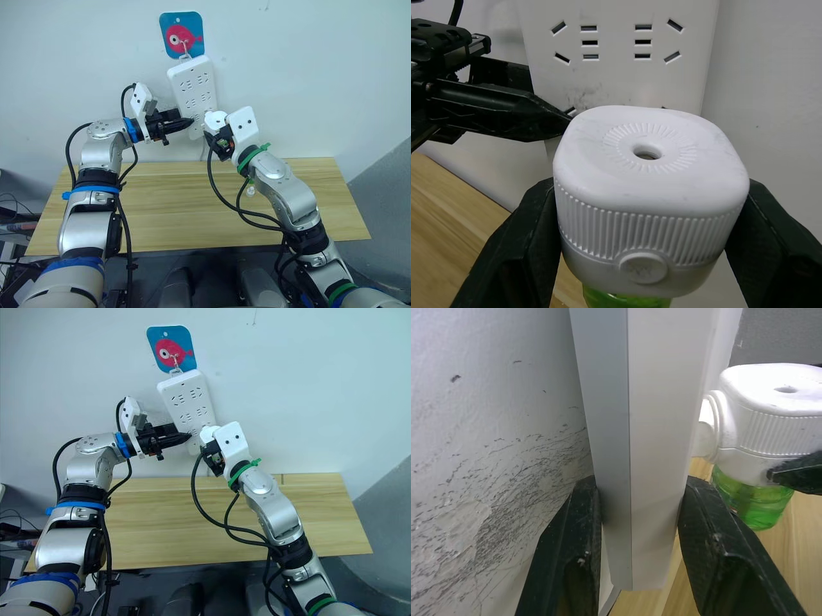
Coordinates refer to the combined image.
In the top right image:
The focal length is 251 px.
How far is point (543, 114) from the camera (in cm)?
11.8
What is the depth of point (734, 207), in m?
0.07
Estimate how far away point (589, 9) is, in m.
0.10
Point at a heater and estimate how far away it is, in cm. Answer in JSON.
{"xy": [649, 193], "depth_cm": 6.1}
